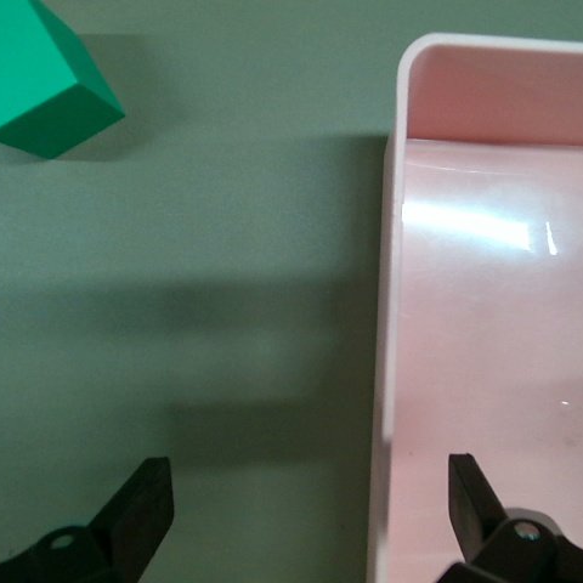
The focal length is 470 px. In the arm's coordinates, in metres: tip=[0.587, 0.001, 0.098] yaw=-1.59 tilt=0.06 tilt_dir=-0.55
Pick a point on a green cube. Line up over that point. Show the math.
Green cube: at (27, 81)
Where the gripper would land: (315, 387)
Gap right in the picture: about -0.121 m
Gap up in the picture: about 0.151 m
Picture right, in the arm's axes = (cos(yaw), sin(yaw)) = (cos(-1.59), sin(-1.59)) = (-0.019, -1.000)
Picture up, in the arm's axes = (-sin(yaw), cos(yaw)) = (1.000, -0.019)
Move = gap right * picture right + gap up * picture up = -0.121 * (-0.019, -1.000) + 0.151 * (1.000, -0.019) = (0.153, 0.118) m
New position = tip + move = (0.587, 0.001) + (0.153, 0.118) = (0.740, 0.119) m
Length of the move = sqrt(0.153^2 + 0.118^2) = 0.193 m
Lined up before the move (within 0.02 m)? 0.193 >= 0.02, so no
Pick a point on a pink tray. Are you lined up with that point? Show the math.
Pink tray: at (553, 306)
Where the gripper would land: (315, 387)
Gap right in the picture: about 0.135 m
Gap up in the picture: about 0.044 m
Picture right, in the arm's axes = (cos(yaw), sin(yaw)) = (cos(-1.59), sin(-1.59)) = (-0.019, -1.000)
Picture up, in the arm's axes = (-sin(yaw), cos(yaw)) = (1.000, -0.019)
Move = gap right * picture right + gap up * picture up = 0.135 * (-0.019, -1.000) + 0.044 * (1.000, -0.019) = (0.041, -0.136) m
New position = tip + move = (0.587, 0.001) + (0.041, -0.136) = (0.628, -0.135) m
Length of the move = sqrt(0.041^2 + (-0.136)^2) = 0.142 m
Lined up (within 0.02 m)? 0.142 >= 0.02, so no
